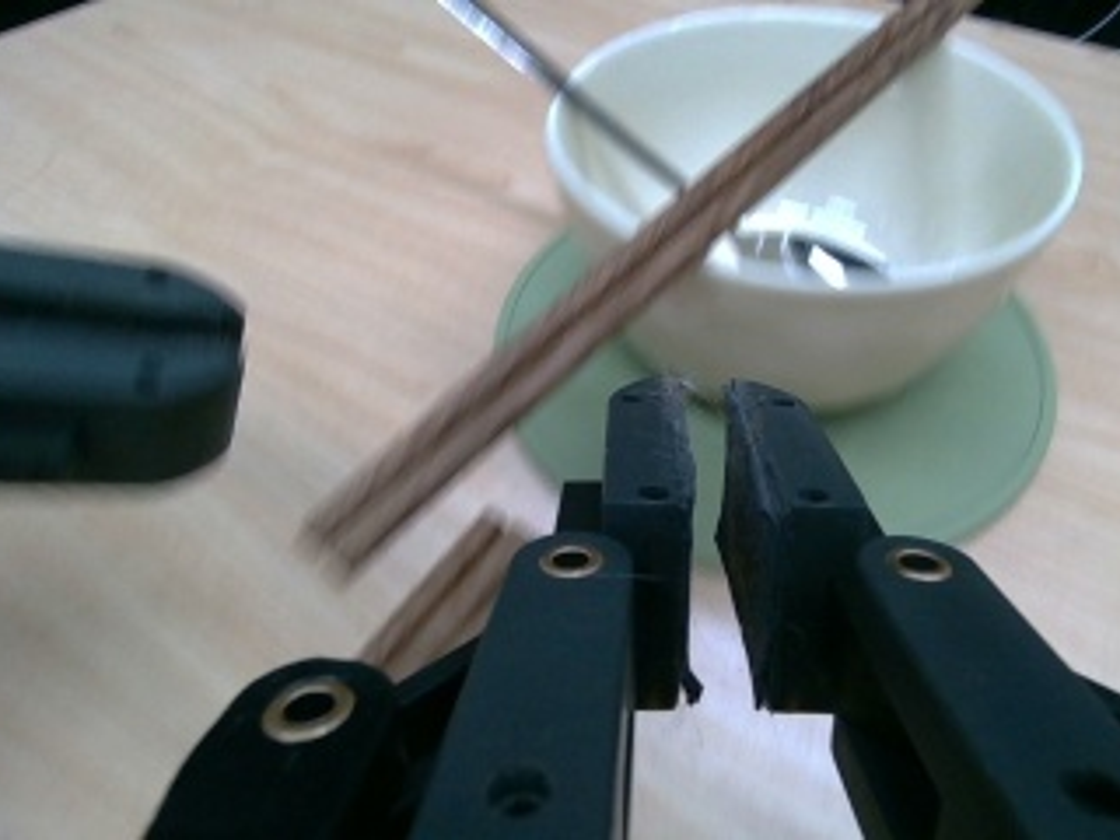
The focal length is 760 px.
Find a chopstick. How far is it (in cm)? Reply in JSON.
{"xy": [477, 411], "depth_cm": 11.6}
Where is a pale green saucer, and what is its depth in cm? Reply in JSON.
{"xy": [943, 446], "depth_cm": 19.8}
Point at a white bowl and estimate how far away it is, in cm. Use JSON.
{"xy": [936, 187], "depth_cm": 21.3}
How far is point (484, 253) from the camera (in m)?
0.26
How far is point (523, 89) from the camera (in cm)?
33.3
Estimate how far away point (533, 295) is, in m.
0.24
